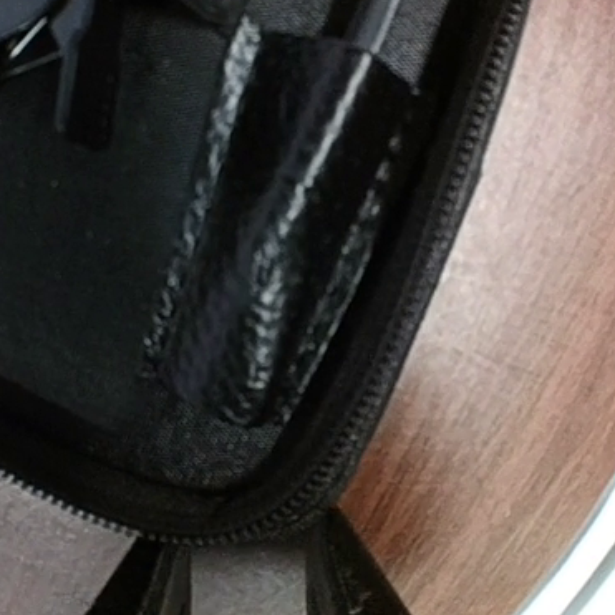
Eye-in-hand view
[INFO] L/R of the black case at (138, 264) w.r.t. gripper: Left
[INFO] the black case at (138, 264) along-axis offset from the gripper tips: 1.1 centimeters
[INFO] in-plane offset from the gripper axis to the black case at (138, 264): Left: 1.7 centimeters and up: 5.0 centimeters
